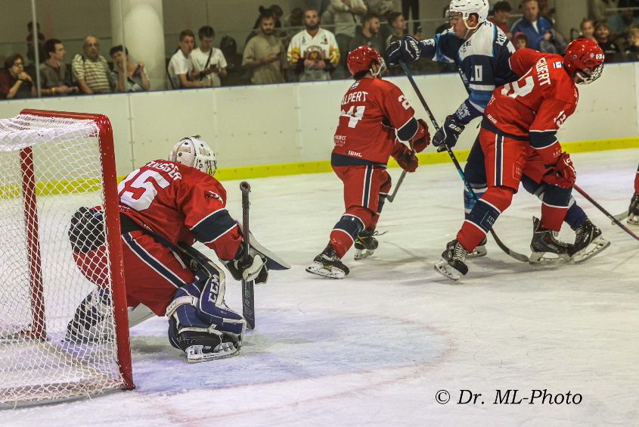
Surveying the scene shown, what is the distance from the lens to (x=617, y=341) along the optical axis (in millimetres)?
6516

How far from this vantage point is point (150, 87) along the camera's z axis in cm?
1744

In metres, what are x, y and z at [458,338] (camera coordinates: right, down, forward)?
(0.50, 0.45, 6.78)

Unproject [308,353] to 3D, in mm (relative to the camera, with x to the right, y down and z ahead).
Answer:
(-40, 492, 6559)

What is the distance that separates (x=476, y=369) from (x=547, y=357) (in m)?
0.33

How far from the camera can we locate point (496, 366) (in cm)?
603

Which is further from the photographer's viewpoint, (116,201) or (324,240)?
(324,240)

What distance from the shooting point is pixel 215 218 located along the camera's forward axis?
6270 millimetres

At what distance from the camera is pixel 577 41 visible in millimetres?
8992

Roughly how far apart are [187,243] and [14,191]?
3.66 ft

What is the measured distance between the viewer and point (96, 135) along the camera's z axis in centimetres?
569

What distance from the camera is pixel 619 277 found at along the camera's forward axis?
343 inches

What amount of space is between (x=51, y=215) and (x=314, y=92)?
6067 mm

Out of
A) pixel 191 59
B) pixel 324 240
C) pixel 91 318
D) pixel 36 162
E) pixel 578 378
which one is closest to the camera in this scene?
pixel 578 378

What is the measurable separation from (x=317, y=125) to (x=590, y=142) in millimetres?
3122

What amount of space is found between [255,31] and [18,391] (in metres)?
12.8

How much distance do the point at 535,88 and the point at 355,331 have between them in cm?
224

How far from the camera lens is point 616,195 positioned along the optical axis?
13617 millimetres

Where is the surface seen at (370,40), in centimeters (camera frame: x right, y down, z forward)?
(51, -174, 1878)

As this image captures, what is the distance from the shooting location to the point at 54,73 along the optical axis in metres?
16.9

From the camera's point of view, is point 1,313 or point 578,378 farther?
point 1,313

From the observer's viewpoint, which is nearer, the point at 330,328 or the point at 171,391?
the point at 171,391

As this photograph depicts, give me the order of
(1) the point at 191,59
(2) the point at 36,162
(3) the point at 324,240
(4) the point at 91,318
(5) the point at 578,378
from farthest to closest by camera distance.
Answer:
(1) the point at 191,59 > (3) the point at 324,240 > (2) the point at 36,162 > (4) the point at 91,318 > (5) the point at 578,378
